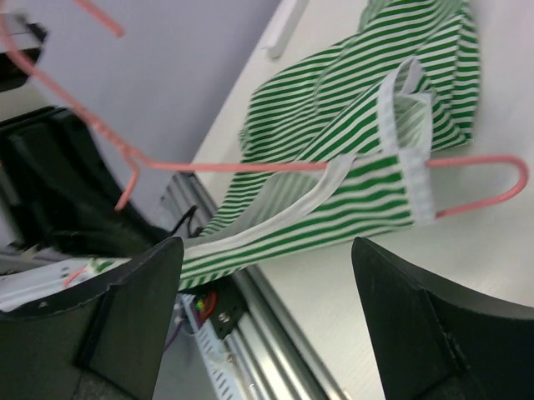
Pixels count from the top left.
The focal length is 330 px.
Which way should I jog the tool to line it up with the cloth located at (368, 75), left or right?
Confirmed: right.
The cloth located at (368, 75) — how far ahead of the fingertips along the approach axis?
0.279 metres forward.
